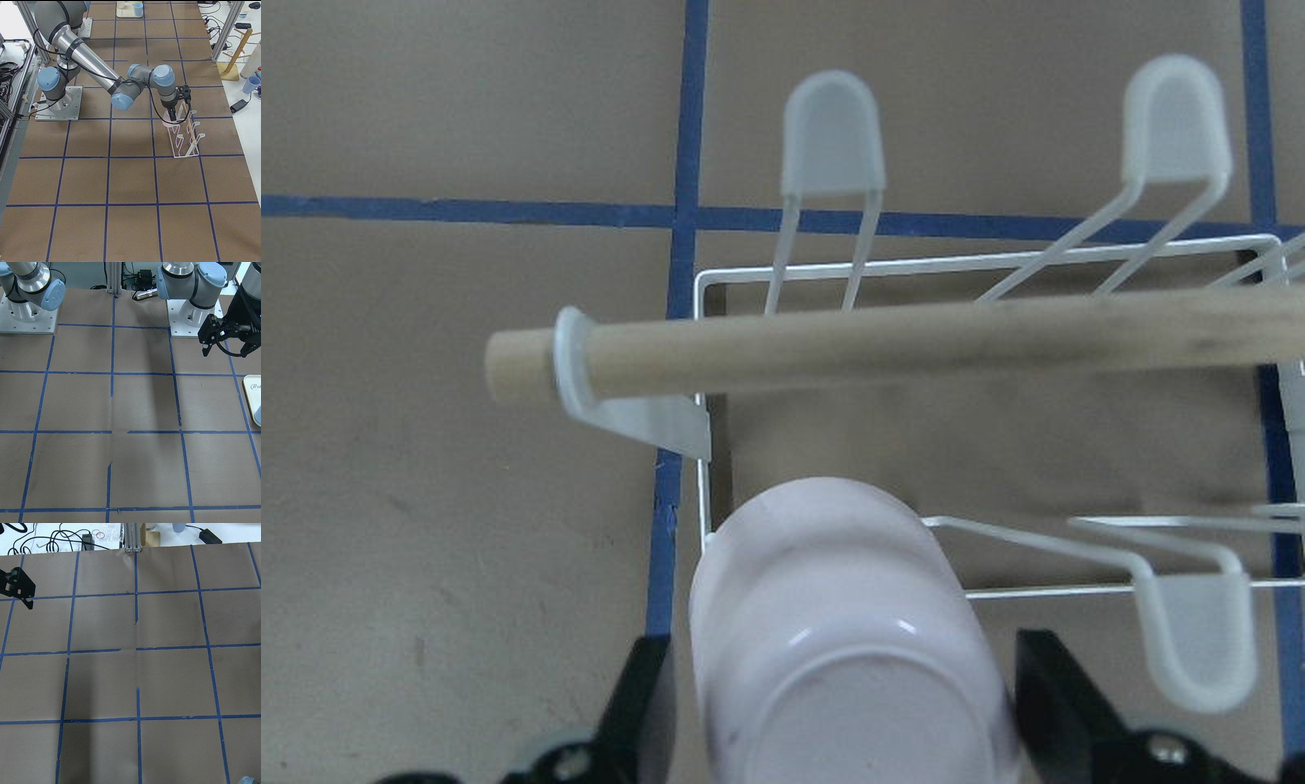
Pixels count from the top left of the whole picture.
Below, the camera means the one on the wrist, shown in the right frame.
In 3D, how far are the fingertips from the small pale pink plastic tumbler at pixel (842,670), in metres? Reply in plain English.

Right now, the small pale pink plastic tumbler at pixel (842,670) is 0.027 metres from the gripper tips.

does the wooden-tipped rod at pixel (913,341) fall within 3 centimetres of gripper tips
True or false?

False

